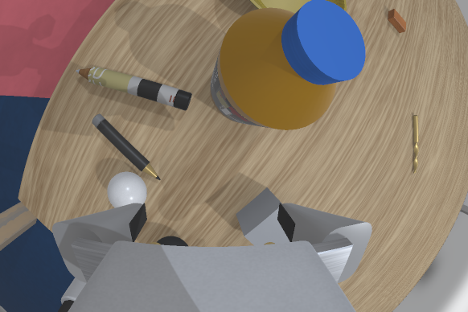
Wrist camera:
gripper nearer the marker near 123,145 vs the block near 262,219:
block
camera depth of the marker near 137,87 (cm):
16.8
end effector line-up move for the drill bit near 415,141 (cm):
33.9 to the right and 3.2 up
